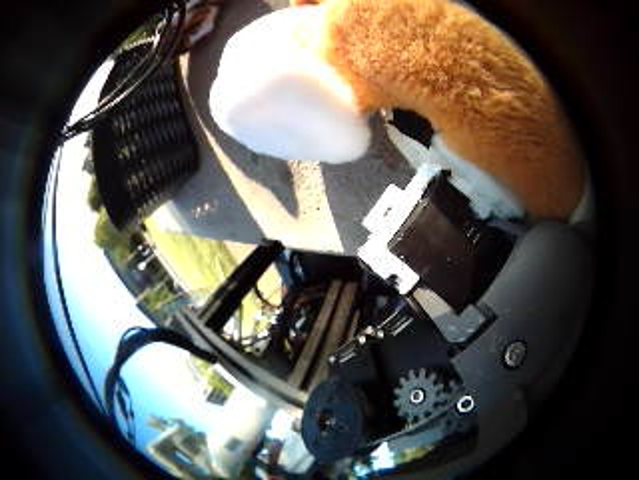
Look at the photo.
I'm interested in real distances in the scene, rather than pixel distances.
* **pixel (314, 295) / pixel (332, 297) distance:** 14.4 cm.
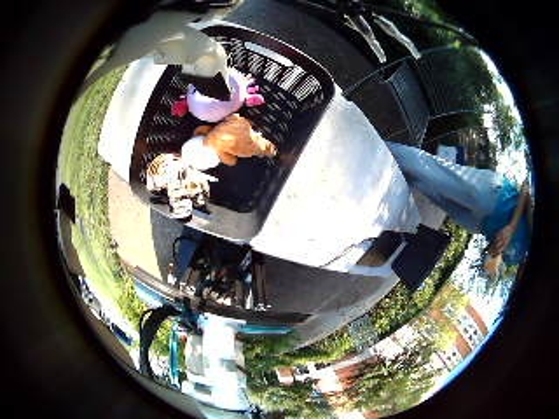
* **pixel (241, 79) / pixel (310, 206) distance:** 38.5 cm.
